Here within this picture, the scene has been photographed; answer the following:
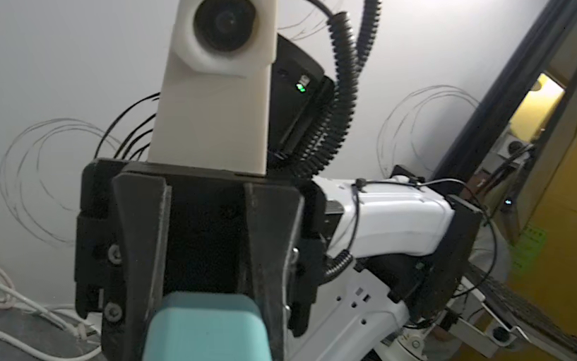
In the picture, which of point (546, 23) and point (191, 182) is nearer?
point (191, 182)

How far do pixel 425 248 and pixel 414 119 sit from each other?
1.216ft

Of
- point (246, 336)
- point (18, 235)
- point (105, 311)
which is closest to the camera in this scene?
point (246, 336)

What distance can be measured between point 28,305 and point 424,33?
2.340 feet

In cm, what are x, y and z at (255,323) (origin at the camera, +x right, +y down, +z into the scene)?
(-0.8, 2.8, 10.0)

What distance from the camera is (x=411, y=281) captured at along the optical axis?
514mm

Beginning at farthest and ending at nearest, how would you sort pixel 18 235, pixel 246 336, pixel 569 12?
pixel 569 12, pixel 18 235, pixel 246 336

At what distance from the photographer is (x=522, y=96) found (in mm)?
849

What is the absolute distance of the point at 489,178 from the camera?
2.683 ft

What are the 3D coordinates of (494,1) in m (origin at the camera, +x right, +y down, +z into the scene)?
(0.315, -0.265, 0.817)

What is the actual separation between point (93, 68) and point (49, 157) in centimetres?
14.2

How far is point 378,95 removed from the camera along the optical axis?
79.9 centimetres

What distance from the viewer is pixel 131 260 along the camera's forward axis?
0.136 meters

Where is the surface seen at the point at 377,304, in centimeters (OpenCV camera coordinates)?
(8.5, 11.8, 51.2)

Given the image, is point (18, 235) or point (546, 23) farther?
point (546, 23)

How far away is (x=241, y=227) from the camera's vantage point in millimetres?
168

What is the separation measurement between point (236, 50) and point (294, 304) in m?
0.105

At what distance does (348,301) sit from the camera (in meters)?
0.515

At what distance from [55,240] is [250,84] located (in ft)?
2.077

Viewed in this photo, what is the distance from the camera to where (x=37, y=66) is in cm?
62.7

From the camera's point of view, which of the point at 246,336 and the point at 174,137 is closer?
the point at 246,336

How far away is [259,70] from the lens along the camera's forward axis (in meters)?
0.179

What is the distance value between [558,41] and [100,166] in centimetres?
84.2
